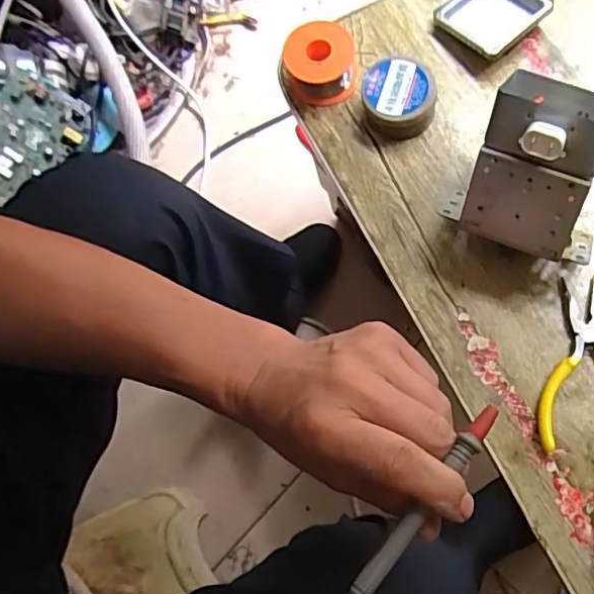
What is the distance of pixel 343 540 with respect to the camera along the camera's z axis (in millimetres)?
343

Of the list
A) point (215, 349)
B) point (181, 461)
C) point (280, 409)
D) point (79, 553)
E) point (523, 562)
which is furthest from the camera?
point (181, 461)

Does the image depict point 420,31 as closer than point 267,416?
No

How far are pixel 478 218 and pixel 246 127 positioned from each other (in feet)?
2.538

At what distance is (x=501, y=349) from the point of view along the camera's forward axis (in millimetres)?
380

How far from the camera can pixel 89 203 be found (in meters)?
0.447

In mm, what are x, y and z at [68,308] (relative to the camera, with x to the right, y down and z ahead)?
(-123, 11, 362)

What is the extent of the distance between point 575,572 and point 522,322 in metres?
0.171

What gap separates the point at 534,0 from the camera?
0.453m

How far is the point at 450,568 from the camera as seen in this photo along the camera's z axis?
1.206 ft

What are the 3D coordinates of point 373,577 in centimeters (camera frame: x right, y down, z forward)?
(3.6, 12.9, 24.6)

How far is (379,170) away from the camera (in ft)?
1.483

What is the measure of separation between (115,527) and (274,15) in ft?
2.996

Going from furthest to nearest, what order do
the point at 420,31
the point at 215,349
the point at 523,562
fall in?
the point at 523,562, the point at 420,31, the point at 215,349

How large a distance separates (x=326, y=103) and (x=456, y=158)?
115 mm

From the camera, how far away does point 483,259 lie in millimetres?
409

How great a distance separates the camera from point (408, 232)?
0.427 m

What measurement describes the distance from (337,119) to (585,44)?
0.206 metres

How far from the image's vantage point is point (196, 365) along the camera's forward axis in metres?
0.338

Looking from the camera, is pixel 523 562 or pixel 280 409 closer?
pixel 280 409

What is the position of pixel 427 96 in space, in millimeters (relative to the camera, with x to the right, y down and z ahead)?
(101, -144, 430)

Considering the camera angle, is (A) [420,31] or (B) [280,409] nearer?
(B) [280,409]

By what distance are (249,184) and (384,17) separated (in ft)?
1.822
